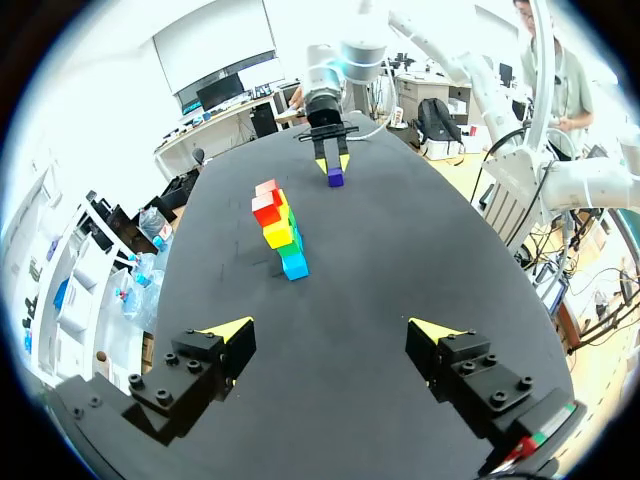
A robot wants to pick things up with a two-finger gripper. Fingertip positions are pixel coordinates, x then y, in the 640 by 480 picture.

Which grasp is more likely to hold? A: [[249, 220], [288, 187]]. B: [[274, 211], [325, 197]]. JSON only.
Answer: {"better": "A", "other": "finger_hits_object"}

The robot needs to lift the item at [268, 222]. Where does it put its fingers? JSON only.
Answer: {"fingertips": [[253, 224], [289, 212]]}

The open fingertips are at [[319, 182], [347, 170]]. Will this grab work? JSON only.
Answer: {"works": true}

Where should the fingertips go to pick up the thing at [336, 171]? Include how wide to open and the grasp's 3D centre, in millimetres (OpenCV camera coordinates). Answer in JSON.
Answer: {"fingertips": [[322, 178], [342, 169]], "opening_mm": 52, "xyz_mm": [8, -155, 445]}

